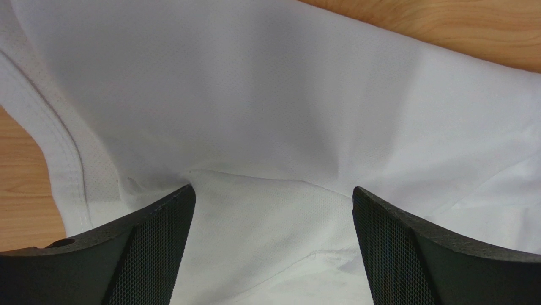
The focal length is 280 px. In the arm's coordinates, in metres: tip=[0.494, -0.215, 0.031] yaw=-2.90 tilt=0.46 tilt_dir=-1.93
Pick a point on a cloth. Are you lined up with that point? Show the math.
Cloth: pixel (260, 100)
Going straight down, the gripper lands at: (266, 175)
Offset right in the picture ≈ -0.003 m
Offset up in the picture ≈ 0.046 m
Picture right, in the arm's axes = (cos(yaw), sin(yaw)) = (cos(-2.90), sin(-2.90)) = (-0.971, -0.239)
Picture up, in the arm's axes = (-sin(yaw), cos(yaw)) = (0.239, -0.971)
Move = offset right × picture right + offset up × picture up = -0.003 × (-0.971, -0.239) + 0.046 × (0.239, -0.971) = (0.014, -0.044) m
New position = tip + move = (0.494, -0.215) + (0.014, -0.044) = (0.508, -0.259) m
Length of the move = √(0.014² + (-0.044)²) = 0.046 m
Lined up (within 0.02 m)? 0.046 ≥ 0.02, so no
